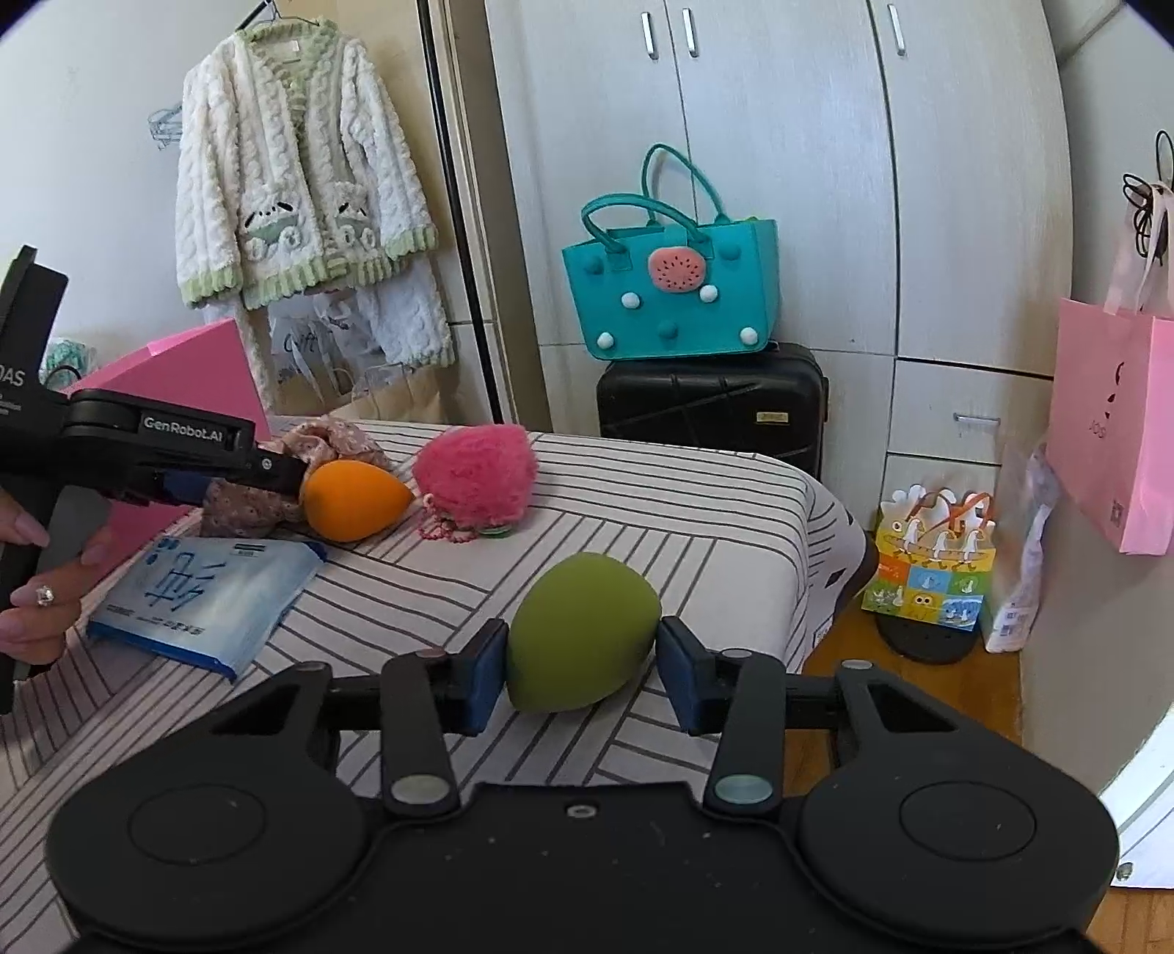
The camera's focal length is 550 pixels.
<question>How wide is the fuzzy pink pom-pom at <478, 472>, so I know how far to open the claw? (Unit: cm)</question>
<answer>Around 6 cm, I'd say.</answer>
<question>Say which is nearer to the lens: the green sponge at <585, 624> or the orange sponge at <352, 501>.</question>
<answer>The green sponge is nearer.</answer>
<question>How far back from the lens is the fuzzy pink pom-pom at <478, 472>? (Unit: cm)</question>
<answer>23 cm.</answer>
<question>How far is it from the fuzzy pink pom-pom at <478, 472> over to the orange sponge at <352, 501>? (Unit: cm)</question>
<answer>approx 6 cm</answer>
